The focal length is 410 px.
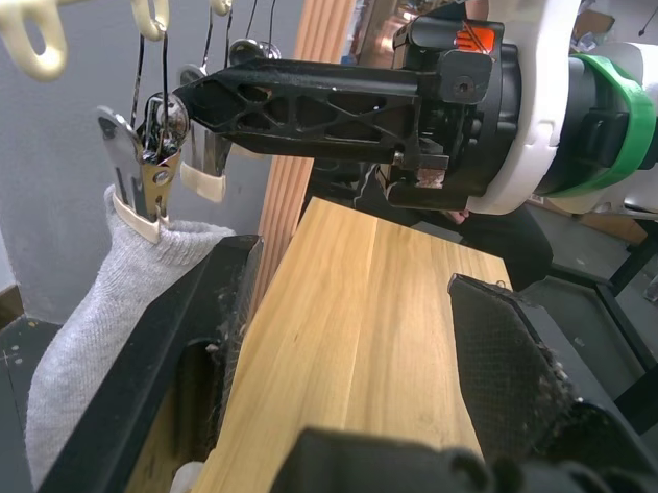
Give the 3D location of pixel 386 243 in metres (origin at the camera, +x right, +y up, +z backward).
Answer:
(0.077, 0.004, -0.552)

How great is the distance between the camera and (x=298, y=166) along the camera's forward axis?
0.447 metres

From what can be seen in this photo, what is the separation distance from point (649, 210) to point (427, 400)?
0.256 meters

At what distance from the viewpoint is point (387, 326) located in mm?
420

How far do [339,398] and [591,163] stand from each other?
279 mm

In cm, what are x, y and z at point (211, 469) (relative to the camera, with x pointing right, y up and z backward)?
(-8.2, -15.6, -28.3)

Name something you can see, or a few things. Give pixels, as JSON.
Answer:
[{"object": "hanging grey sock", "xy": [101, 340]}]

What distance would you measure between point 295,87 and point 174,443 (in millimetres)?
86

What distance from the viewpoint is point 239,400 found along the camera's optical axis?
0.335 meters

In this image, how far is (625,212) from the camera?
14.2cm

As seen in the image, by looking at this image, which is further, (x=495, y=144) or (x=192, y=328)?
(x=495, y=144)

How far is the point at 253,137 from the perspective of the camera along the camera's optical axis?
0.383 ft

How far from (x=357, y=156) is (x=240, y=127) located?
35 millimetres

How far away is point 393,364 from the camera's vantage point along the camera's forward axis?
37.7 centimetres

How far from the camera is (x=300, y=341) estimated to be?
397 millimetres

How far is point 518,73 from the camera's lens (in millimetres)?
115

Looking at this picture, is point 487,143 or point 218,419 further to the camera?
point 487,143

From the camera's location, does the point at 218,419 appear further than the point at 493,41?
No
